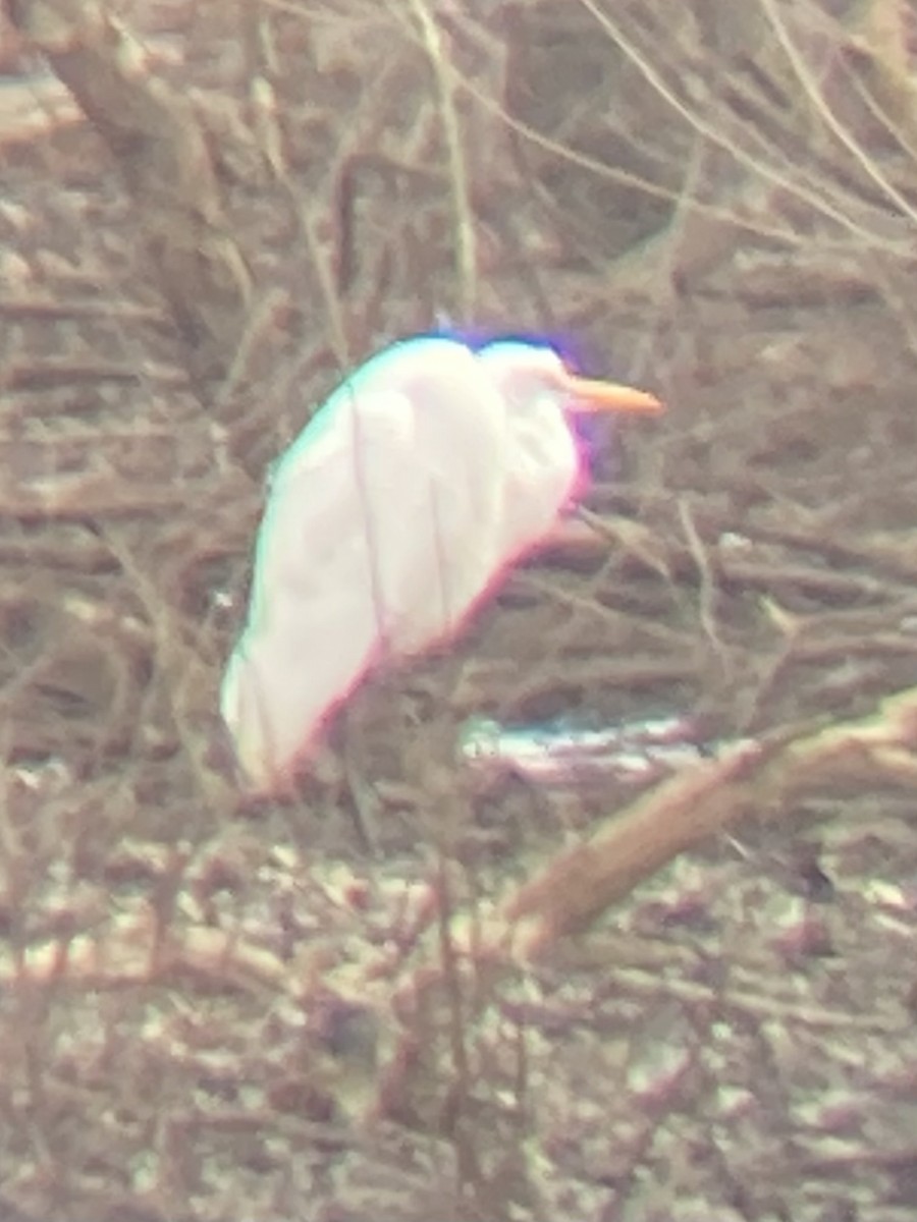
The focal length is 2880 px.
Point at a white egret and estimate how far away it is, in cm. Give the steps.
Location: (397, 526)
Endpoints: (232, 735), (544, 347)
Size in pixels = sqrt((544 - 232)**2 + (735 - 347)**2) = 498 px
Real size ~ 56.0 cm
Distance from the camera = focal length * real size / size in pixels = 2880 * 56.0 / 498 = 323.9 cm
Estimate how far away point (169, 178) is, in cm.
352.0
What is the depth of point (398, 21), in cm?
342.1
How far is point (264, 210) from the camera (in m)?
3.51
